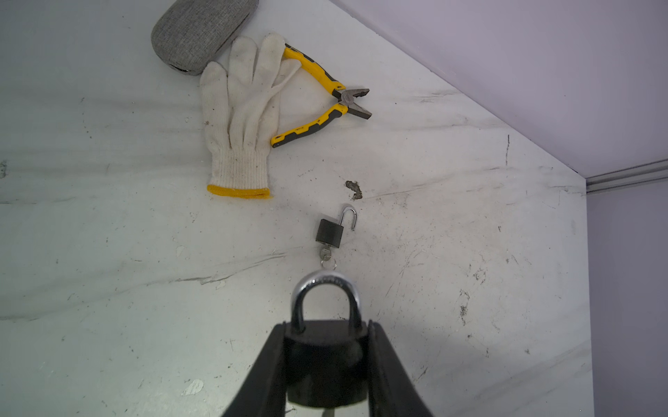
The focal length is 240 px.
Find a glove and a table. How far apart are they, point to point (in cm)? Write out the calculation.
Glove: pixel (240, 115), depth: about 28.2 cm
Table: pixel (470, 253), depth: about 40.0 cm
Gap across the image: about 38.9 cm
Depth gap = 40.0 - 28.2 = 11.8 cm
Distance = sqrt(gap across the image^2 + depth gap^2) = sqrt(38.9^2 + 11.8^2) = 40.7 cm
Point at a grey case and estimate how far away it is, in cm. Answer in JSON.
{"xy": [202, 32], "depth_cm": 27.1}
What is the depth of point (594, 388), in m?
0.462
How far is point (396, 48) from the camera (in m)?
0.422
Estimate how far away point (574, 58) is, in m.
0.381
